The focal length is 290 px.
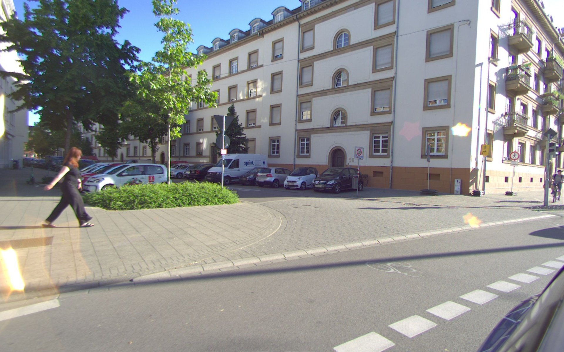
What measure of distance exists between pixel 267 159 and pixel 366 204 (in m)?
15.8

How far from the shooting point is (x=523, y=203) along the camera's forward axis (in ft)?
46.0

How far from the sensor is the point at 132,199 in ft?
31.6

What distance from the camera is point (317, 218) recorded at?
29.1 ft

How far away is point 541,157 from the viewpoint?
1090 inches

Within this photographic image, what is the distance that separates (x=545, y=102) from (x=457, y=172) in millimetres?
17732

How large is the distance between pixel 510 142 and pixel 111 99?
2824 cm

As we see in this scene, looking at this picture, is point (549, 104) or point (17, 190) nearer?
point (17, 190)

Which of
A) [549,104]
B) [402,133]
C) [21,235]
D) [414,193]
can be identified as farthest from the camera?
[549,104]

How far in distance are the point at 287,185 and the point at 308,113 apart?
11953 mm

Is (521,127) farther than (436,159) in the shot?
Yes

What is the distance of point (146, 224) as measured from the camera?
6975 millimetres

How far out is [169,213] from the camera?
855 cm

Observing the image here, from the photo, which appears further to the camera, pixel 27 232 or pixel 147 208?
pixel 147 208

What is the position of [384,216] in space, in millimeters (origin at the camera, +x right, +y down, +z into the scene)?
(3424, 1369, 9418)

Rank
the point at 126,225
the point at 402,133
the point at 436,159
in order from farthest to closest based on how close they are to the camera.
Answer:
the point at 402,133
the point at 436,159
the point at 126,225

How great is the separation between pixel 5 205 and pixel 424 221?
41.8 ft

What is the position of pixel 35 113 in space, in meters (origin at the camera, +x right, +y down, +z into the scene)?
(-13.26, -3.11, 15.92)

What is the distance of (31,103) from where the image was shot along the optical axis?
16137 millimetres

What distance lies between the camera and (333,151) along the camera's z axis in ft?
81.6

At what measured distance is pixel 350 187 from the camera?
741 inches

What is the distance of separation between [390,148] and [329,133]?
216 inches

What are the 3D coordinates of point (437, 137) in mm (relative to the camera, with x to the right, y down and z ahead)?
(10598, -2263, 19395)
